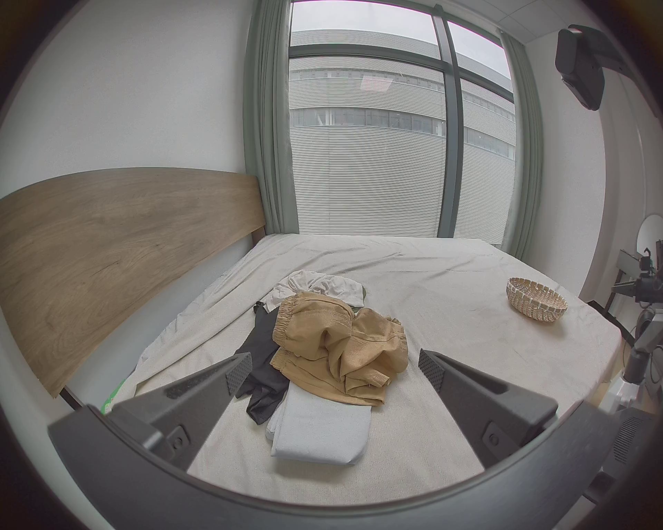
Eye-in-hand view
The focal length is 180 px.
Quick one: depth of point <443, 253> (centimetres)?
The camera is 102.6 centimeters from point <443, 253>.

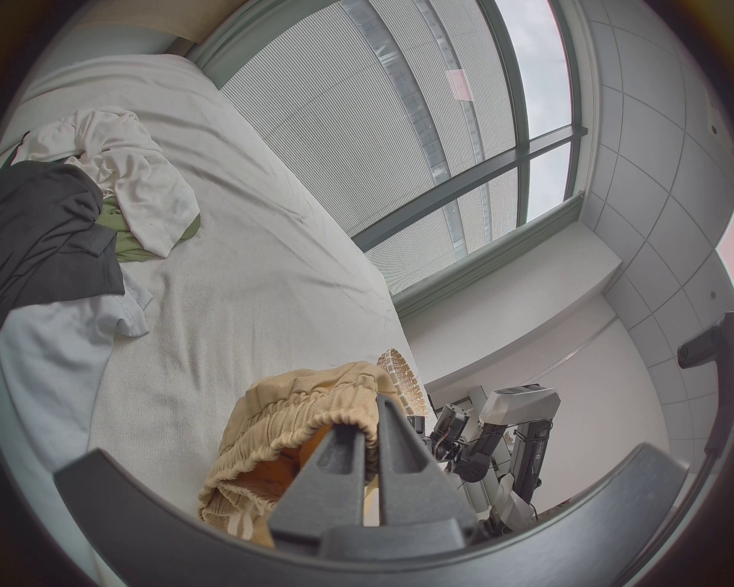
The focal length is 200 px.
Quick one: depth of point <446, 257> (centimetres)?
The camera is 181.4 centimeters from point <446, 257>.

